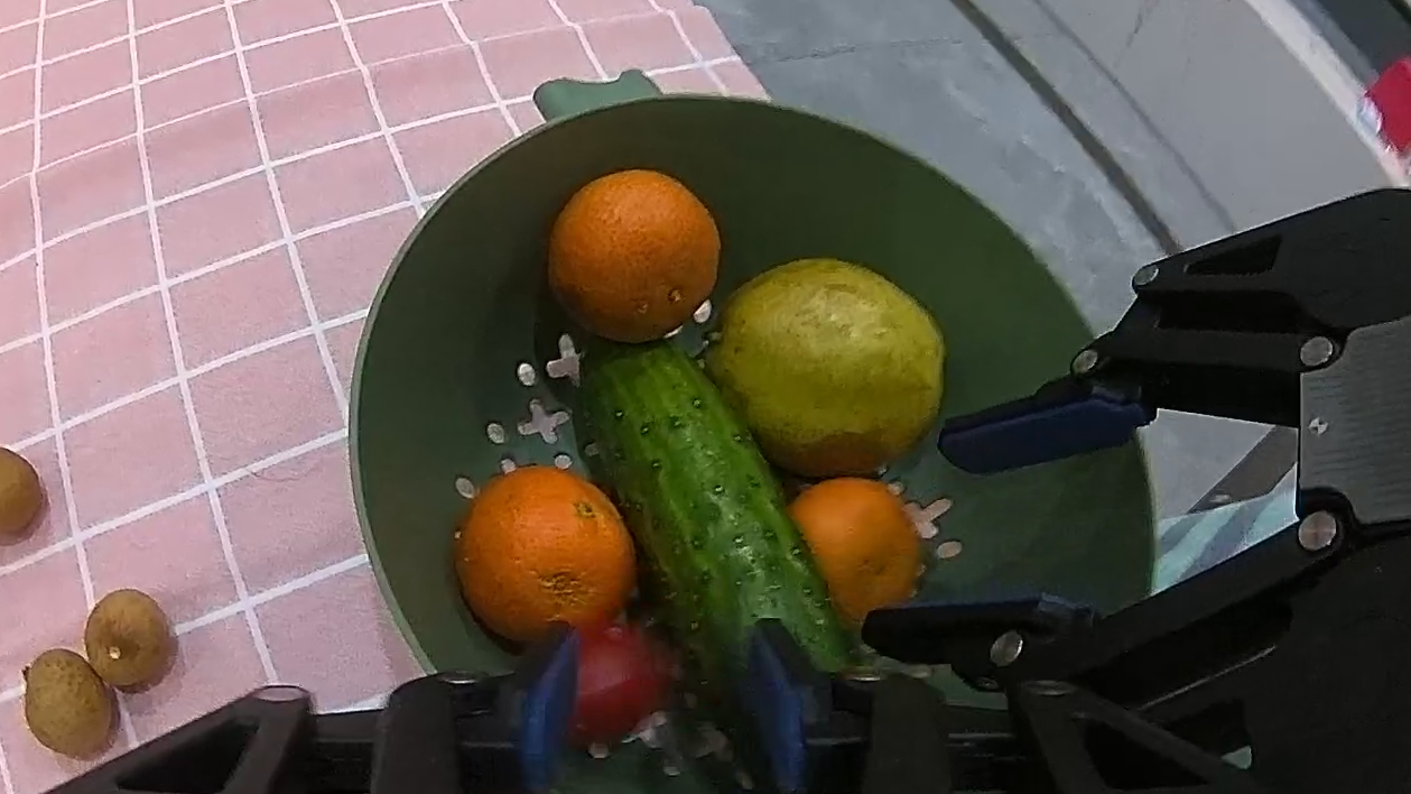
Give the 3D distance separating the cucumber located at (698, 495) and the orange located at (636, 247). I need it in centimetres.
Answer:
The orange located at (636, 247) lies at a distance from the cucumber located at (698, 495) of about 6.3 centimetres.
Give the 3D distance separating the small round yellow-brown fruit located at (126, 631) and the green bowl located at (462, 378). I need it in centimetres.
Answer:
The green bowl located at (462, 378) lies at a distance from the small round yellow-brown fruit located at (126, 631) of about 11.3 centimetres.
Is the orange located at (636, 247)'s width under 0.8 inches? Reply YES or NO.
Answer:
NO
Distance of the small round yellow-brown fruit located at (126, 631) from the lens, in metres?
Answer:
The distance between the lens and the small round yellow-brown fruit located at (126, 631) is 0.177 metres.
